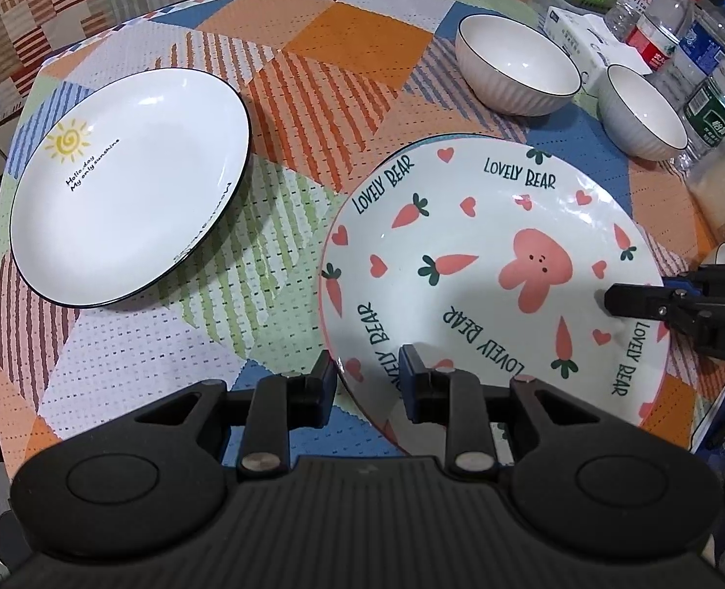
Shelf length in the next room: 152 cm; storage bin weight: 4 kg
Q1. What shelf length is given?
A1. The shelf length is given as 152 cm.

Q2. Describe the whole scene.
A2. A black gripper reaches over a table covered with a colourful patchwork cloth, where two decorated plates and two pale bowls are set out. Clear plastic bottles and a white packet sit near the top right corner, and part of another black gripper comes in from the right.

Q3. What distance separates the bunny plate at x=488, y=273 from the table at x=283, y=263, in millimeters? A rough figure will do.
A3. 122 mm

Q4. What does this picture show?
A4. It shows dishes on a patchwork-patterned tablecloth, seen from just behind a black robot gripper.

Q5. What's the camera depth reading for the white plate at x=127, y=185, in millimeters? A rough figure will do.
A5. 218 mm

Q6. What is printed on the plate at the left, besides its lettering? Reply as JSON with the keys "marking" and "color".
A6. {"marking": "smiling sun", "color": "yellow"}

